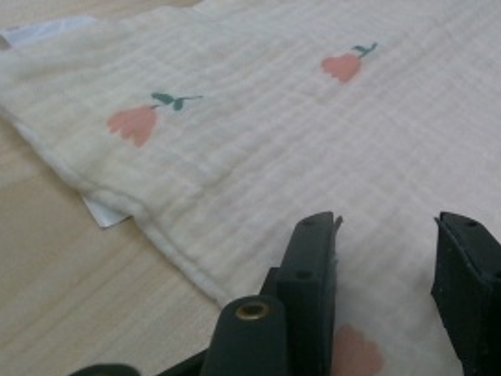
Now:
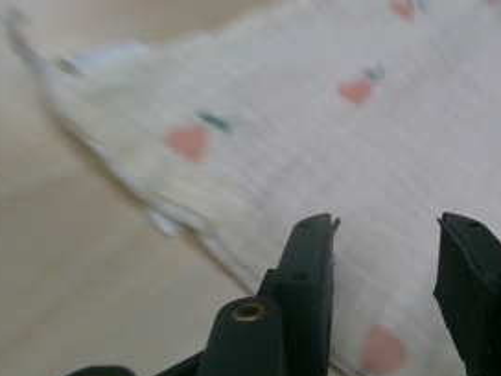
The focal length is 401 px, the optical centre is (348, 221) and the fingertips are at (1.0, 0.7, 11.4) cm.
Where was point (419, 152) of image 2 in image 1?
[416, 133]
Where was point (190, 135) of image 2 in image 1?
[138, 115]
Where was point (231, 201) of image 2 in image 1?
[180, 186]
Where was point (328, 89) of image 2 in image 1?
[308, 65]
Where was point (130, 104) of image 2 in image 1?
[69, 81]
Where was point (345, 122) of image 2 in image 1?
[326, 100]
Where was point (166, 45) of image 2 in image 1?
[119, 16]
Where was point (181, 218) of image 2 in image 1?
[118, 204]
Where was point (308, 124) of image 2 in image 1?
[282, 102]
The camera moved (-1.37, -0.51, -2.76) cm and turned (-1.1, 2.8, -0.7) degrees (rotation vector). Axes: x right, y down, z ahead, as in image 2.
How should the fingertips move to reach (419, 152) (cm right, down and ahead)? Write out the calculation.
Same point in image 1: (416, 133)
Lens distortion: small
Corrected for the turn = (416, 133) rotated by (1.1, -2.8, 0.7) degrees = (397, 126)
Parallax in y = 126 - 152 = -26 px
Pixels from centre = 126 - 221 = -95 px
Depth = (focal length * move down - pixels from centre * move ahead) / parallax = (401 * (-0.51) - (-95) * (-2.76)) / (-26) = (-204.51 - 262.2) / (-26) = -466.71 / (-26) = 18.0 cm
Right of the camera = (x - centre x) * depth / focal length = (419 - 348) * 18.0 / 401 = 3.2 cm
Down from the camera = (y - centre y) * depth / focal length = (152 - 221) * 18.0 / 401 = -3.1 cm
From the fingertips = (right, down, depth) - fingertips = (3.2, -3.1, 18.0) - (1.0, 0.7, 11.4) = (2.2, -3.8, 6.6) cm
Would closing now pinch that exact spot? no
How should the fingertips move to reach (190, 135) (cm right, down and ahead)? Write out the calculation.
Same point in image 1: (138, 115)
Lens distortion: small
Corrected for the turn = (138, 115) rotated by (1.1, -2.8, 0.7) degrees = (113, 101)
Parallax in x = 113 - 190 = -77 px
Pixels from centre = 113 - 348 = -235 px
Depth = (focal length * move right - pixels from centre * move ahead) / parallax = (401 * (-1.37) - (-235) * (-2.76)) / (-77) = (-549.37 - 648.6) / (-77) = -1197.97 / (-77) = 15.6 cm
Right of the camera = (x - centre x) * depth / focal length = (190 - 348) * 15.6 / 401 = -6.1 cm
Down from the camera = (y - centre y) * depth / focal length = (135 - 221) * 15.6 / 401 = -3.3 cm
From the fingertips = (right, down, depth) - fingertips = (-6.1, -3.3, 15.6) - (1.0, 0.7, 11.4) = (-7.1, -4.0, 4.2) cm
Would closing now pinch that exact spot? no
